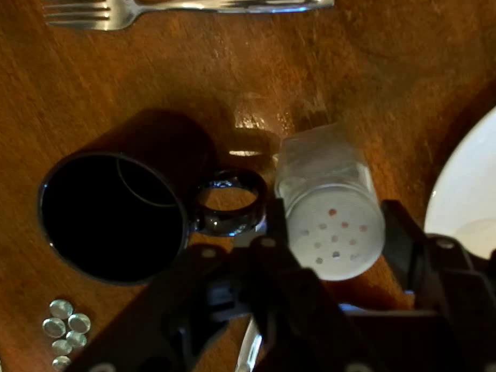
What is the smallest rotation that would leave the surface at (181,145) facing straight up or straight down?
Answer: Approximately 89 degrees
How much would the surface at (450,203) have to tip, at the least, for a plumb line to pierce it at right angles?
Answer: Approximately 31 degrees
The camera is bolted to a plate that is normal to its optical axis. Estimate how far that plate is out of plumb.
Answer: Approximately 66 degrees
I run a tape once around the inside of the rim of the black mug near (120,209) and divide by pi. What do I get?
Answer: Approximately 0.075 m
